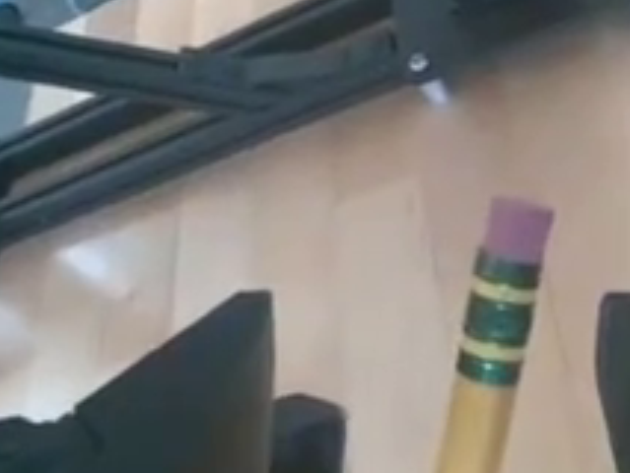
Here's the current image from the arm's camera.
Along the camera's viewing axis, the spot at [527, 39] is 0.461 m out.
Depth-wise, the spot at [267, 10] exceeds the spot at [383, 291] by 0.149 m.
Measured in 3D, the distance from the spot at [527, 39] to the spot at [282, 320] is 0.180 m.
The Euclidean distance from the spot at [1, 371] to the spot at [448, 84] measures 0.289 m.
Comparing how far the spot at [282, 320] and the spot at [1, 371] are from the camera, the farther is the spot at [1, 371].
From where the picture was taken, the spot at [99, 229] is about 0.558 m away.
